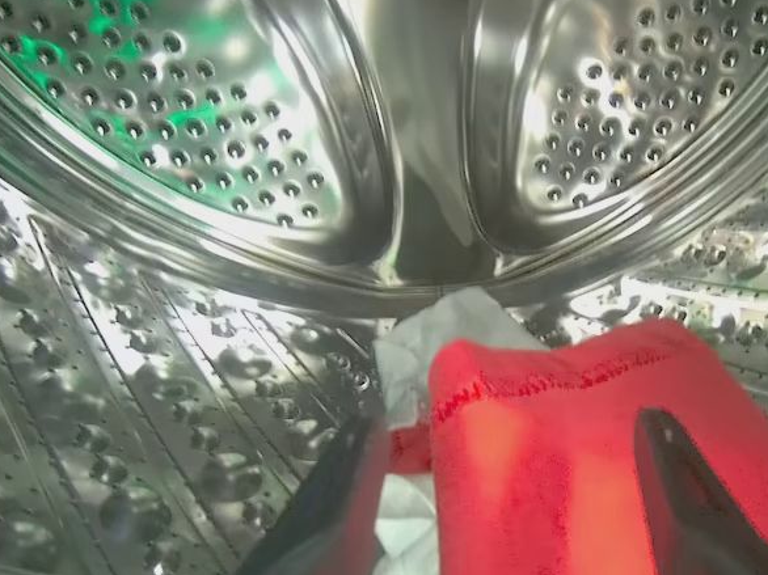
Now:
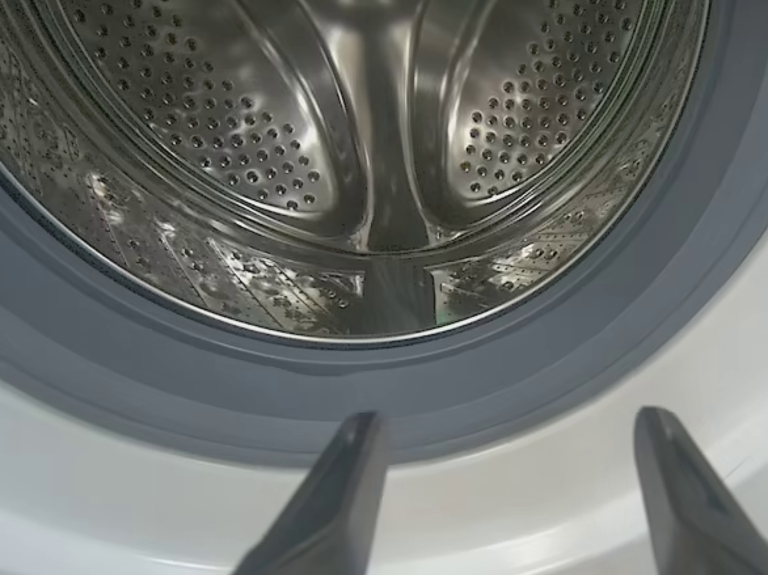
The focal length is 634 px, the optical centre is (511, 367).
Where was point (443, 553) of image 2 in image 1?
out of view
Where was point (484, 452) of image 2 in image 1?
out of view
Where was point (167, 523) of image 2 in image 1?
out of view
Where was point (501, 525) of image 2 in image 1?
out of view
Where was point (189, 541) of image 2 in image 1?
out of view
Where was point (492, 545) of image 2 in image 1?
out of view
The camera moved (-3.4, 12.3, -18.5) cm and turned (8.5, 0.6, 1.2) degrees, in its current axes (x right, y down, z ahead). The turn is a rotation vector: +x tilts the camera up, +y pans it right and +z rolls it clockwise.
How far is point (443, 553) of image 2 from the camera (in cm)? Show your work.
In image 1: out of view, so can't triangulate
Depth by eye ≈ 32.1 cm
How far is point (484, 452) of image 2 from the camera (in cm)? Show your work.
In image 1: out of view, so can't triangulate
Depth by eye ≈ 28.6 cm
